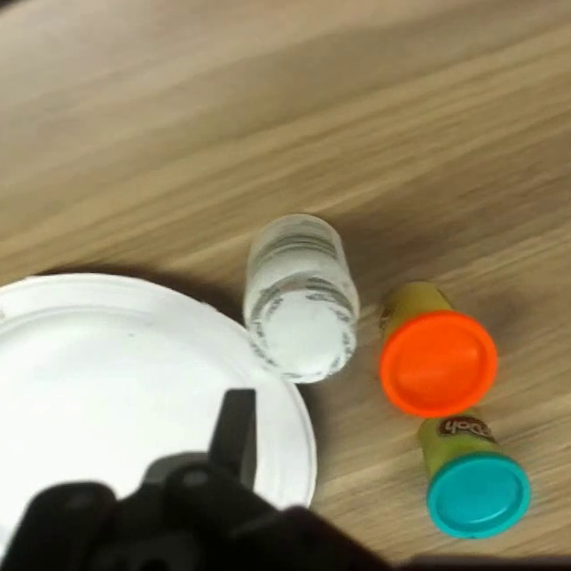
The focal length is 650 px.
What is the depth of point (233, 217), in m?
0.30
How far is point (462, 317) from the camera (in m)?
0.27
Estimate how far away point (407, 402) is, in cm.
29.0
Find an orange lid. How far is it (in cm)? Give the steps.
Position in the image: (438, 351)
Edge pixels: (381, 381), (494, 346)
Span in the image = √((494 − 381)² + (381 − 346)²) = 118 px
True span ≈ 5.1 cm
Depth = focal length × true span / span in the image = 650 × 5.1 / 118 = 28.1 cm
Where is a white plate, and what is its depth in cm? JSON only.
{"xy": [60, 384], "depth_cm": 33.4}
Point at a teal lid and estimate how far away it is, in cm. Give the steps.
Position in the image: (478, 497)
Edge pixels: (426, 495), (529, 495)
Span in the image = 529 − 426 = 103 px
True span ≈ 5.2 cm
Depth = focal length × true span / span in the image = 650 × 5.2 / 103 = 32.8 cm
